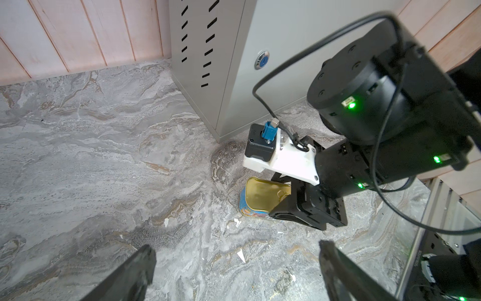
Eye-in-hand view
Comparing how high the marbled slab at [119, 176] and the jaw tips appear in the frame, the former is higher.
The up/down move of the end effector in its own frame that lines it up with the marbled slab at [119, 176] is 7 centimetres down.
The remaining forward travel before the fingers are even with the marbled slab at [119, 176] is 18 centimetres.
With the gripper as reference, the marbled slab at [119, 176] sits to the left.
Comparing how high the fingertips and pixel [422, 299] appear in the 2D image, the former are higher.
